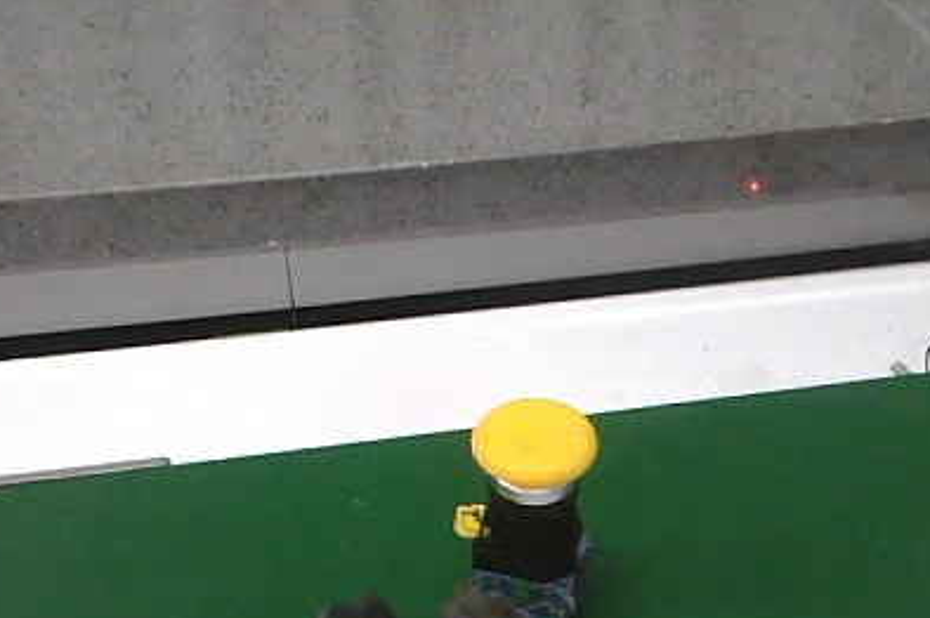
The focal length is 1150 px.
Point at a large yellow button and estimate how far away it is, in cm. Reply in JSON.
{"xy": [534, 442], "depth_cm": 35.2}
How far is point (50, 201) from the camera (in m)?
0.566
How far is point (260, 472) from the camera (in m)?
0.451
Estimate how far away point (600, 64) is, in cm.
66.0
